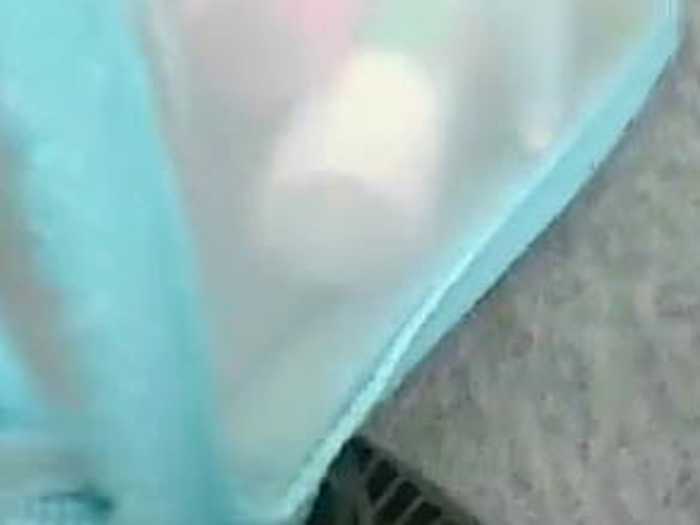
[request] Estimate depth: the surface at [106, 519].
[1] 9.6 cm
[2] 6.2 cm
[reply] 1
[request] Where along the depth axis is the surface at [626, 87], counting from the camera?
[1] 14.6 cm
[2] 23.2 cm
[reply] 2
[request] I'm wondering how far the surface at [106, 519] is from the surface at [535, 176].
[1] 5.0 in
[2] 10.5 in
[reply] 1
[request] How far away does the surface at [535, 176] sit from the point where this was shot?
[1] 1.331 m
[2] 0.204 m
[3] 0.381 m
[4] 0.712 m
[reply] 2
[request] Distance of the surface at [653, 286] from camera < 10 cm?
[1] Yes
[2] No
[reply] 2
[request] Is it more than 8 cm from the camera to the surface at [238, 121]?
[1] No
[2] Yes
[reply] 2
